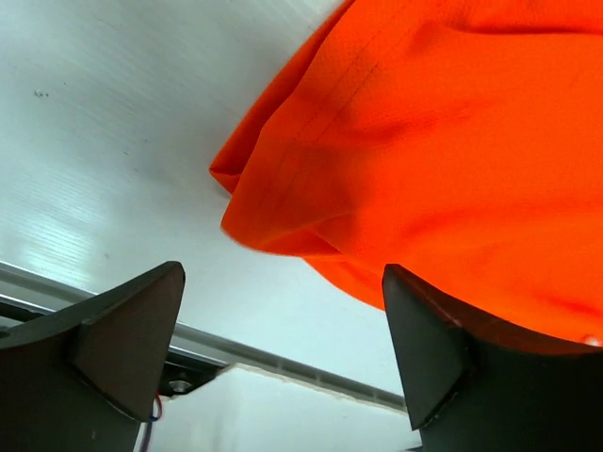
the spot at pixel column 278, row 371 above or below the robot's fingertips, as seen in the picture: below
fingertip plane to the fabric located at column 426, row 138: 5.0 cm
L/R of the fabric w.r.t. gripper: right
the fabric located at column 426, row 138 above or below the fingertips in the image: above
